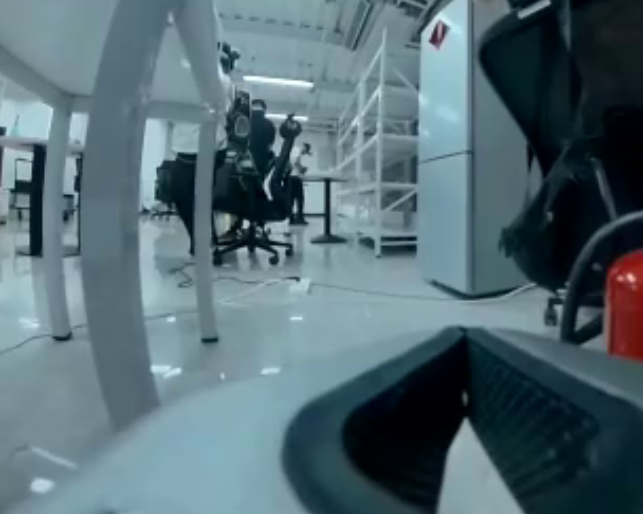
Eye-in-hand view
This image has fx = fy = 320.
Please determine whether the black office chair at x=597, y=125 is closer to the camera than pixel x=366, y=49. (yes/no)

Yes.

Please determine whether pixel x=364, y=322 is closer to the camera than pixel x=639, y=337. (yes/no)

No.

Please determine whether pixel x=362, y=58 is closer to the camera than pixel x=206, y=375. (yes/no)

No.

Please determine whether pixel x=521, y=299 is closer to the camera than pixel x=432, y=295. (yes/no)

Yes.

dist pixel x=366, y=49 to the black office chair at x=597, y=125? (Unit: cm) Reply in plain English.

About 385.9 centimetres apart.

